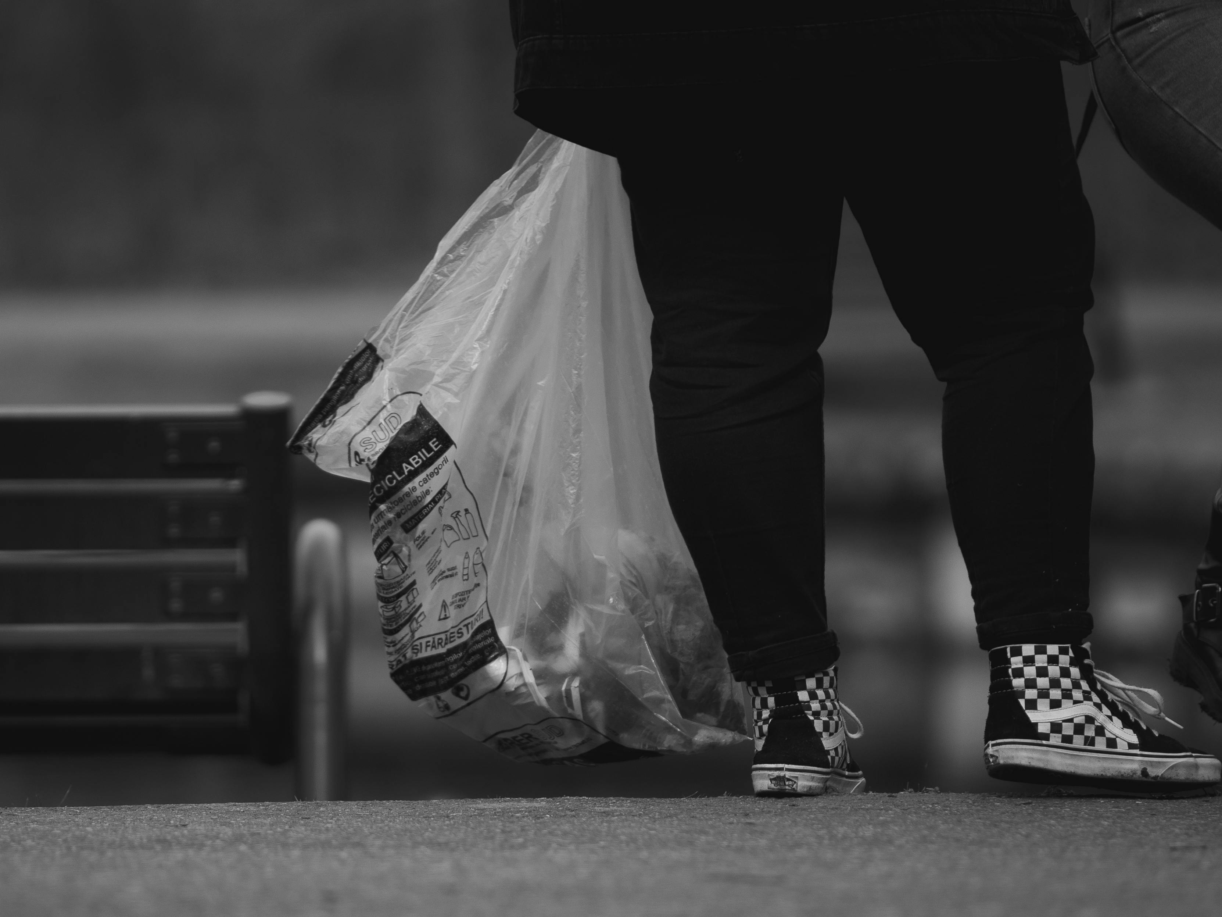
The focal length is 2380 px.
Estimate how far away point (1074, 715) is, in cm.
272.2
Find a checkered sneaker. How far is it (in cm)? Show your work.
Pixel: (1064, 696)
Opposite edges: (993, 649), (1139, 745)
Apparent span = √((1139 − 993)² + (745 − 649)²) = 175 px
Real span ≈ 20.0 cm
Depth = focal length × real span / apparent span = 2380 × 20.0 / 175 = 272.0 cm
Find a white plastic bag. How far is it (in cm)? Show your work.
Pixel: (532, 485)
Opposite edges: (483, 197), (576, 759)
Apparent span = √((576 − 483)² + (759 − 197)²) = 570 px
Real span ≈ 73.0 cm
Depth = focal length × real span / apparent span = 2380 × 73.0 / 570 = 304.8 cm
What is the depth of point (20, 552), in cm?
361.8
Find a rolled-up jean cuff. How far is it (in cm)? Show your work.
Pixel: (786, 658)
Opposite edges: (730, 670), (838, 647)
Apparent span = √((838 − 730)² + (670 − 647)²) = 110 px
Real span ≈ 13.0 cm
Depth = focal length × real span / apparent span = 2380 × 13.0 / 110 = 281.3 cm
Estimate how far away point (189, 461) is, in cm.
356.6
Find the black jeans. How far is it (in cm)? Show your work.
Pixel: (946, 285)
Opposite edges: (834, 657), (848, 85)
Apparent span = √((848 − 834)² + (657 − 85)²) = 572 px
Real span ≈ 67.1 cm
Depth = focal length × real span / apparent span = 2380 × 67.1 / 572 = 279.2 cm
